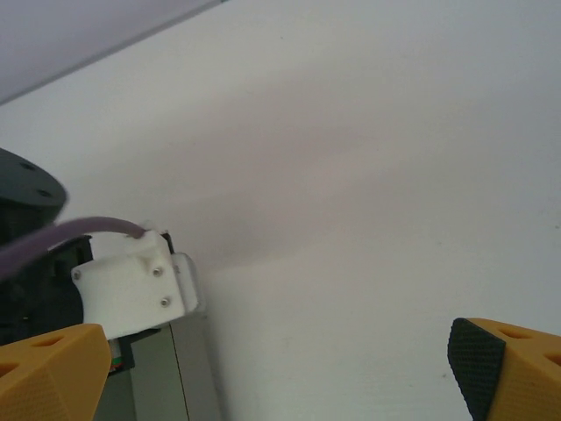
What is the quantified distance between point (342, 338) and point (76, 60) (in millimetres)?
642

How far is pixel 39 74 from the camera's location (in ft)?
2.069

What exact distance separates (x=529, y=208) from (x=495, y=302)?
0.254 ft

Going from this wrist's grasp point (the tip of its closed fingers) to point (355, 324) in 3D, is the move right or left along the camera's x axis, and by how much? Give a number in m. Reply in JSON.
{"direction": "right", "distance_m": 0.058}

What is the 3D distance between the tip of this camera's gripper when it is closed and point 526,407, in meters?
0.054

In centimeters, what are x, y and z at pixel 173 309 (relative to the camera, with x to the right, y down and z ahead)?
(-6.4, 5.8, 20.0)

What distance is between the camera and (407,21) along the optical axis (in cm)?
36.5

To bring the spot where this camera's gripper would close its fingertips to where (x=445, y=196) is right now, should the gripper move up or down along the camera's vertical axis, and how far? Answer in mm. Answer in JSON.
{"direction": "up", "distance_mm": 47}

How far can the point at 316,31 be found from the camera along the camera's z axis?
0.408 meters

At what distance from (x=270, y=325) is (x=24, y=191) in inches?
8.39

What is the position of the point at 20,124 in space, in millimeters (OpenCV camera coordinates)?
(-448, -146, 580)

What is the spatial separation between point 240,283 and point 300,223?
3.15 inches

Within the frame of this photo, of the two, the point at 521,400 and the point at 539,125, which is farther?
the point at 539,125

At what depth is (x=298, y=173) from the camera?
345 mm

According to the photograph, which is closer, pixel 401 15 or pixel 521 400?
pixel 521 400

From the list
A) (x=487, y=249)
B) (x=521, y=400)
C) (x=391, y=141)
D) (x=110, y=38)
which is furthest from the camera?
(x=110, y=38)

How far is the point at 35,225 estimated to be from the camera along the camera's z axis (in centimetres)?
14.1

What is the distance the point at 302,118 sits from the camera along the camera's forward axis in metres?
0.367

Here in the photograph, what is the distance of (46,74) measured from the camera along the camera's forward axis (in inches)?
24.74

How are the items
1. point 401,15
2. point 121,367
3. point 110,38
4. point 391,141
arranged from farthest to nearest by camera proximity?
point 110,38
point 401,15
point 391,141
point 121,367

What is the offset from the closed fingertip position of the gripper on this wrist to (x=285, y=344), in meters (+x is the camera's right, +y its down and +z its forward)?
(0.002, 0.077, 0.194)

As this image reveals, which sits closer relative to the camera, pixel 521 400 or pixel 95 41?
pixel 521 400

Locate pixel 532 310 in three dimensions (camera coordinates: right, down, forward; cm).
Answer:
(17.4, 7.0, 23.5)

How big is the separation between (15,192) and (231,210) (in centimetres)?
22.7

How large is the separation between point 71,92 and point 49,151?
11.1 centimetres

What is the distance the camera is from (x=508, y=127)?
0.286 meters

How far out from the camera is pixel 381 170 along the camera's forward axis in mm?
313
